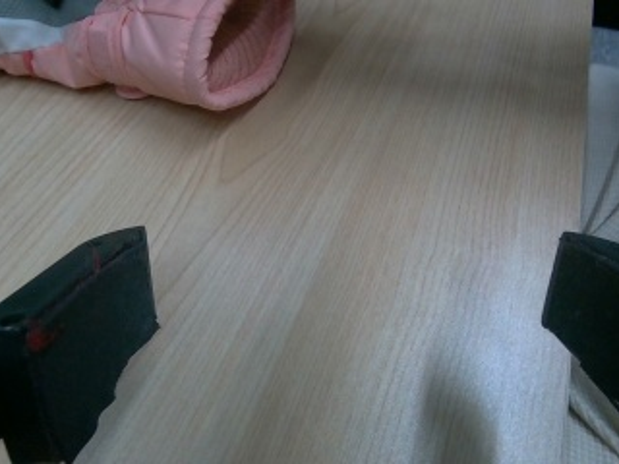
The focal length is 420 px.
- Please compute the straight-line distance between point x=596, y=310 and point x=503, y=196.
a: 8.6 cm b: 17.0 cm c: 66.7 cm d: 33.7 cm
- a
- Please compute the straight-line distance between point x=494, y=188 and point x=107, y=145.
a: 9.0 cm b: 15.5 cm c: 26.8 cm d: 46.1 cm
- b
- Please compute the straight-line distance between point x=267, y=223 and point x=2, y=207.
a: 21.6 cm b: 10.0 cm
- b
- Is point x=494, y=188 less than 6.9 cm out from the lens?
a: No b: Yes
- a
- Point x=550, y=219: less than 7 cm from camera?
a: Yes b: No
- b
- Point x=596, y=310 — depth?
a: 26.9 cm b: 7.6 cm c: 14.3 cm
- b
